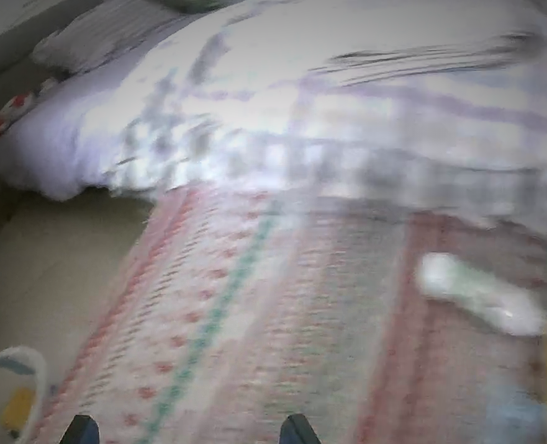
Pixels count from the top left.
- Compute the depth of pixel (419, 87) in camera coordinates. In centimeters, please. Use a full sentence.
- The distance from the camera to pixel (419, 87) comes out to 31 centimetres.
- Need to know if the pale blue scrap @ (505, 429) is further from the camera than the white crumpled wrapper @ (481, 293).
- no
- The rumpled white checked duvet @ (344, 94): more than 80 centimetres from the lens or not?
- no
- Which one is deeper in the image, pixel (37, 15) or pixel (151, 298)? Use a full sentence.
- Between pixel (151, 298) and pixel (37, 15), the greater distance from the camera belongs to pixel (37, 15).
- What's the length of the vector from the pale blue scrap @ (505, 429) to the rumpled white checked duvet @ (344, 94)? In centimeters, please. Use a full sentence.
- As the crow flies, the pale blue scrap @ (505, 429) to the rumpled white checked duvet @ (344, 94) is 31 centimetres.
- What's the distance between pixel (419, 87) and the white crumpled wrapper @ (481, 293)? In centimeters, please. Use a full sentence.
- In the real scene, pixel (419, 87) and the white crumpled wrapper @ (481, 293) are separated by 18 centimetres, point to point.
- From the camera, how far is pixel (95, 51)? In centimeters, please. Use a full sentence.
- The camera sees pixel (95, 51) at a depth of 145 centimetres.
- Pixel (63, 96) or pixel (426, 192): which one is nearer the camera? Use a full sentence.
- Depth-wise, of pixel (63, 96) and pixel (426, 192), the nearer is pixel (426, 192).
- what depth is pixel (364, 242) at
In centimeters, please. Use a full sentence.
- The distance between the lens and pixel (364, 242) is 37 centimetres.
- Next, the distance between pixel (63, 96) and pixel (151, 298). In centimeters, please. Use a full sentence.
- The distance of pixel (63, 96) from pixel (151, 298) is about 99 centimetres.
